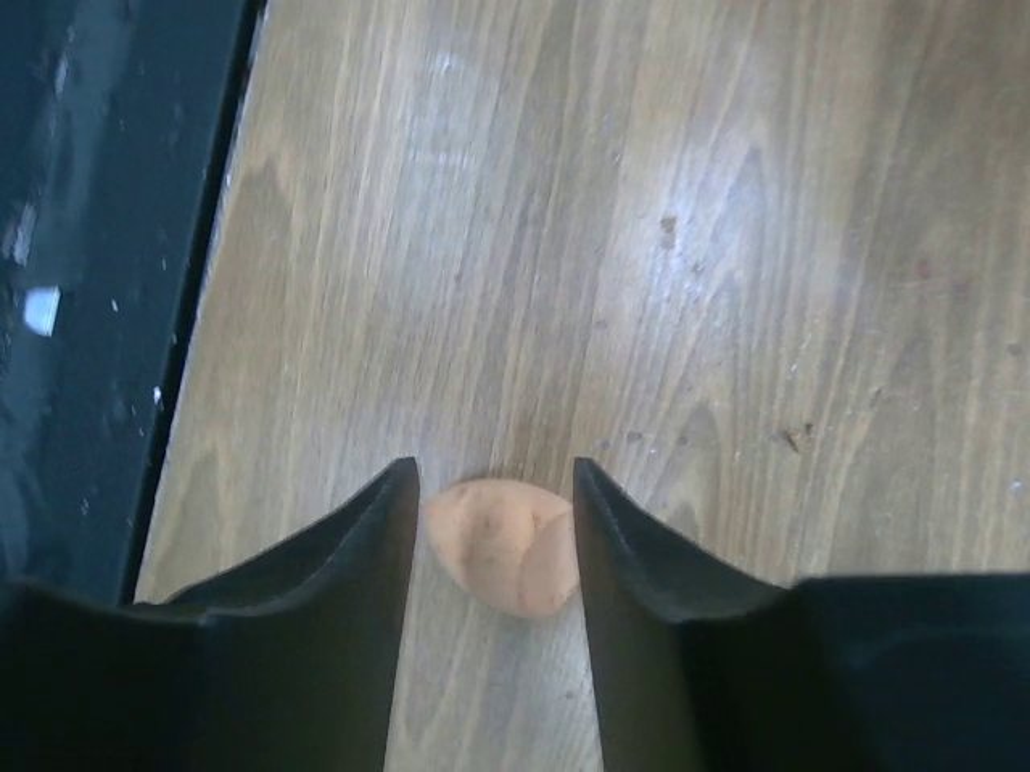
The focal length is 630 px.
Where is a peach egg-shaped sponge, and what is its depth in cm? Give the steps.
Pixel: (502, 537)
Edge pixels: (495, 479), (509, 614)
Size in pixels = sqrt((509 - 495)^2 + (614 - 479)^2) = 136 px
Real size ≈ 4.0 cm
Distance from the camera = focal length * real size / size in pixels = 630 * 4.0 / 136 = 18.5 cm
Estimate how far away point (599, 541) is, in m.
0.10
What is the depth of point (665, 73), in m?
0.22
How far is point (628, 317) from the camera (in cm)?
21.9
